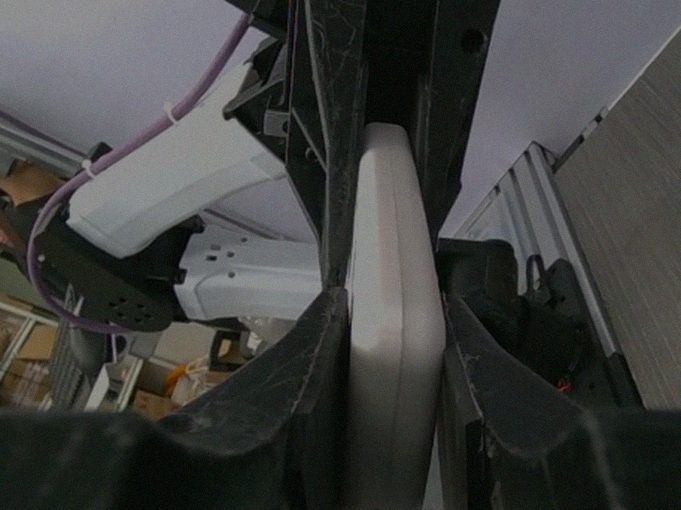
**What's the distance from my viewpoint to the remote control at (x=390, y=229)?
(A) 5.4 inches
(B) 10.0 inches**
(A)

